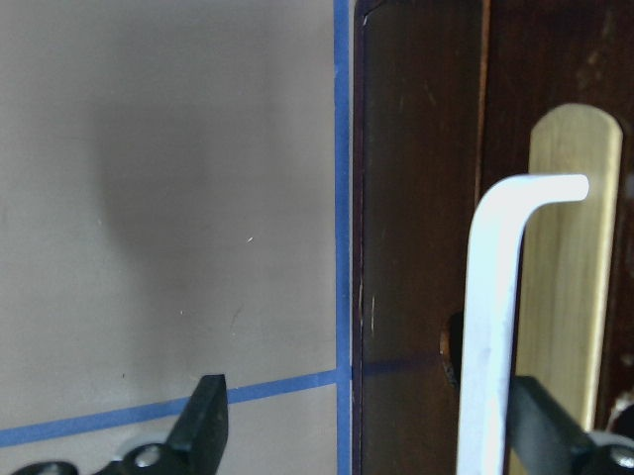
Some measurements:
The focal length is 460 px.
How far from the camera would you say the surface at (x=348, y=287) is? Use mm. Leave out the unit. 304
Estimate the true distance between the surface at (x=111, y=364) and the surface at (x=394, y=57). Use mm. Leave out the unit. 227
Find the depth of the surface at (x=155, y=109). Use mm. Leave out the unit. 246
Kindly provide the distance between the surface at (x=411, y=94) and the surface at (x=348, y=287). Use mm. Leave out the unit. 133
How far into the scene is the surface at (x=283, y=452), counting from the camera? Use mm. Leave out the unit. 312
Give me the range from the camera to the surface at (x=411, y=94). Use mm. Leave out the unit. 221
